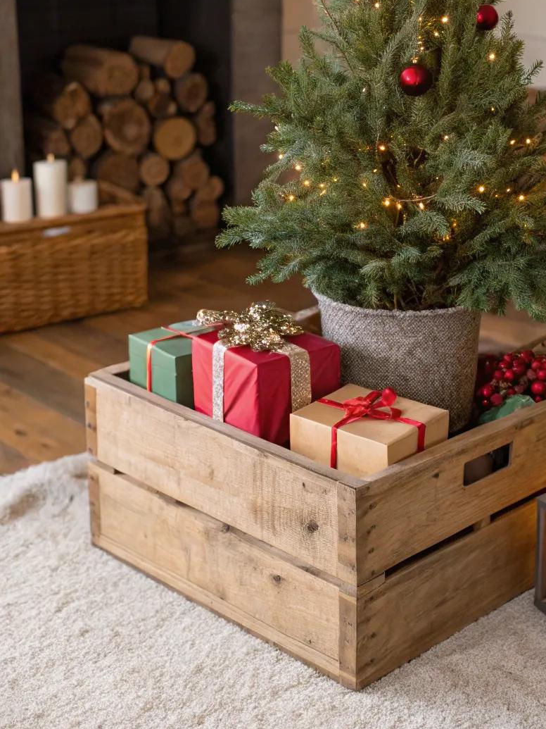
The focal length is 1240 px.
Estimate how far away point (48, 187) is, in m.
3.797
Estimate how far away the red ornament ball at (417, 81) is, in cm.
215.4
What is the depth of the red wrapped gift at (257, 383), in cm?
216.0
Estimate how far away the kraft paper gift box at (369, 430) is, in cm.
207.6
